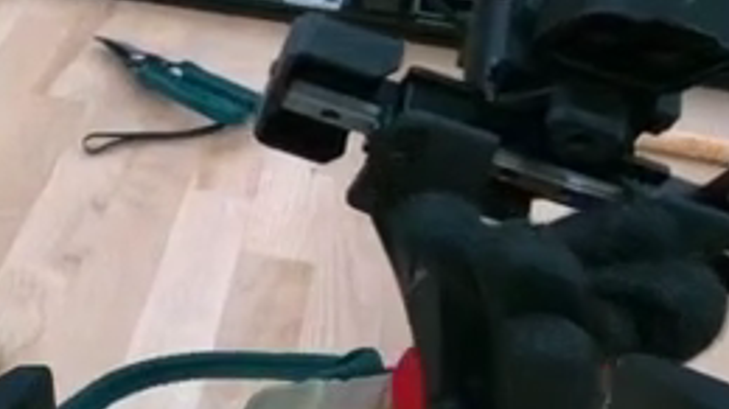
The extra depth of the spot at (155, 337) over the spot at (699, 382) is 41.9 cm.
The spot at (447, 26) and the spot at (699, 382) sit about 73.1 cm from each other.
Going straight from the spot at (609, 57) to the spot at (133, 270) covers 36.4 cm.
For the spot at (609, 57) versus the spot at (133, 270), the deeper object is the spot at (133, 270).
The depth gap between the spot at (707, 233) and the farther spot at (447, 26) is 52.8 cm.
The depth of the spot at (211, 281) is 56.0 cm.
The straight-line distance between the spot at (211, 281) and the spot at (707, 233) is 34.4 cm.
